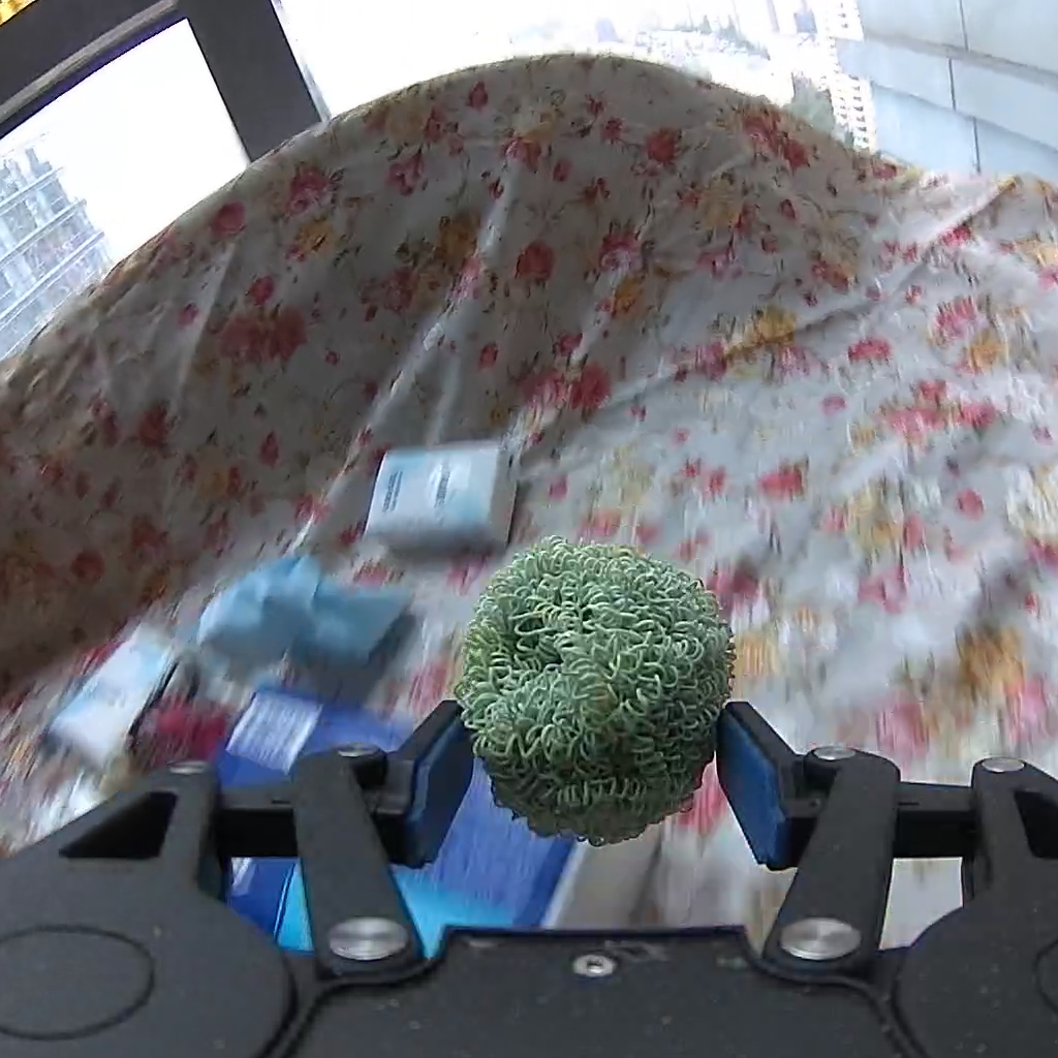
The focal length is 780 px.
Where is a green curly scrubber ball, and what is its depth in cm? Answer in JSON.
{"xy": [598, 658], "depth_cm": 11.5}
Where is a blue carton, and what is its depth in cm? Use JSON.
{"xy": [495, 872], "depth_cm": 20.1}
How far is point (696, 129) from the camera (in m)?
0.451
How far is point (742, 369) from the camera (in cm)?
43.9
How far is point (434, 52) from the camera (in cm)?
54.8
